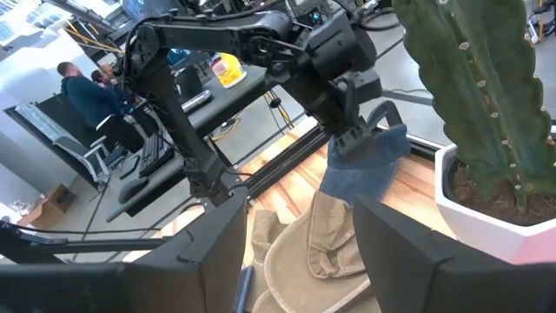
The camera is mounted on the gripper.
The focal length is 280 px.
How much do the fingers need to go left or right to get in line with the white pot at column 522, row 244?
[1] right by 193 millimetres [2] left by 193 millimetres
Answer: 1
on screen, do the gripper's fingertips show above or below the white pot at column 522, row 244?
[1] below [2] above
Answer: 2
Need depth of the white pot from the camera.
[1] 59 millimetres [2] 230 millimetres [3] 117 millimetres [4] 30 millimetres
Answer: 2
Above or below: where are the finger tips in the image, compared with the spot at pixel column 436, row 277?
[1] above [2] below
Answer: 1
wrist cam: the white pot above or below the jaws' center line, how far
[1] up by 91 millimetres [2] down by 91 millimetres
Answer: 2
